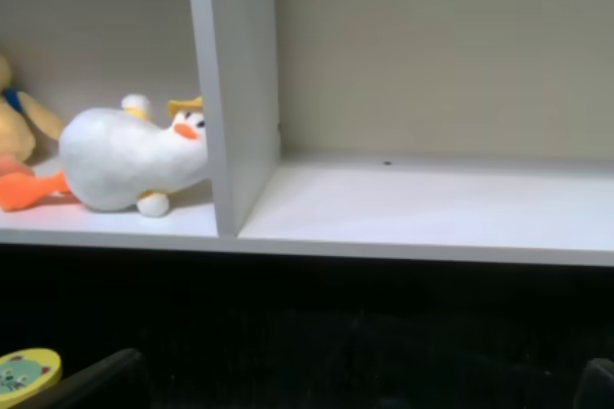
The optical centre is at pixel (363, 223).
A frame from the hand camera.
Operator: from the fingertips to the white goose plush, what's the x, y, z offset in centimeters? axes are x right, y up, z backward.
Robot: [-16.6, 7.5, -22.3]
